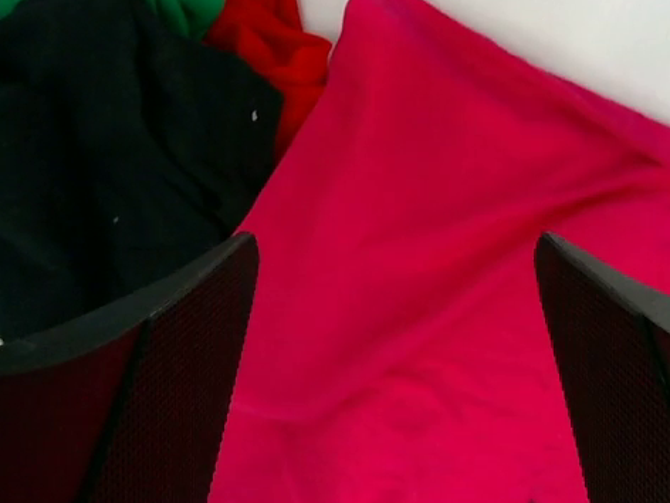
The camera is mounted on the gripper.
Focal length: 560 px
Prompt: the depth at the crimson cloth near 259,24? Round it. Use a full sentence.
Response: The crimson cloth near 259,24 appears at a camera distance of 33 centimeters.

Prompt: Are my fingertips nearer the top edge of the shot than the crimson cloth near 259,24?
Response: No.

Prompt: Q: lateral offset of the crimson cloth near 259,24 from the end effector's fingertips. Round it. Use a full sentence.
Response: The sideways correction needed to align the end effector with the crimson cloth near 259,24 is 8 centimeters to the left.

